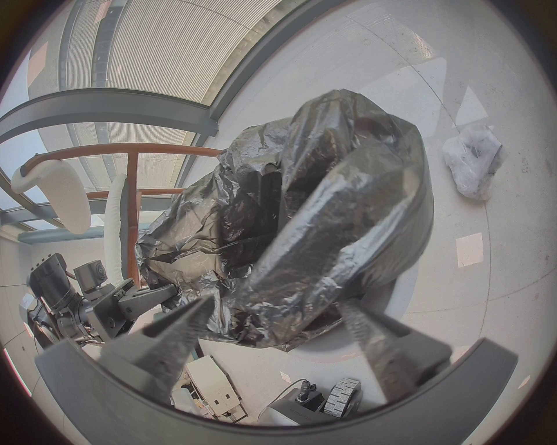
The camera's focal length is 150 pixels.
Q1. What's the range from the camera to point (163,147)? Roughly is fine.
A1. About 313 millimeters.

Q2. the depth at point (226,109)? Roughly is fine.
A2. About 624 millimeters.

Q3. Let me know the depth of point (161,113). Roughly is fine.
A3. About 472 millimeters.

